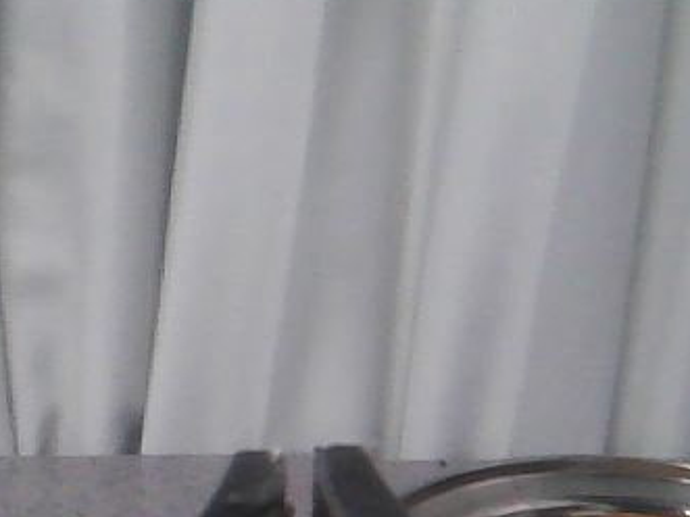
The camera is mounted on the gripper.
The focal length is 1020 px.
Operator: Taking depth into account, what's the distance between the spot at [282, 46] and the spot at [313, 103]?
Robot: 3.8 centimetres
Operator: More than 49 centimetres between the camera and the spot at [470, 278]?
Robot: yes
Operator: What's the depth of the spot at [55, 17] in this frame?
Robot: 60.3 centimetres
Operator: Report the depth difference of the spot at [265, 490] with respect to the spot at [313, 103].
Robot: -52.0 centimetres
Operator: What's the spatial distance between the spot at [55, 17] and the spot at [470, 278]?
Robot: 30.6 centimetres
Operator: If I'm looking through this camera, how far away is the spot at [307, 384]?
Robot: 68.3 centimetres
